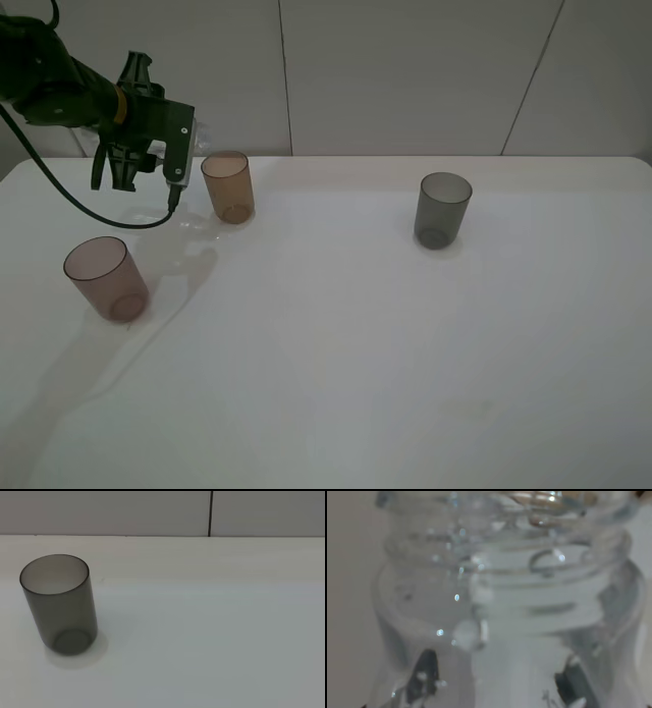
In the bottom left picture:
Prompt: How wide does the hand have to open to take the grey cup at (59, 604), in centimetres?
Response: My estimate is 6.9 cm.

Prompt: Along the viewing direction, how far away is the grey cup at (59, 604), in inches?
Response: I'd estimate 15.8 in.

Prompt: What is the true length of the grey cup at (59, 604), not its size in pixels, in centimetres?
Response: It's 12.1 cm long.

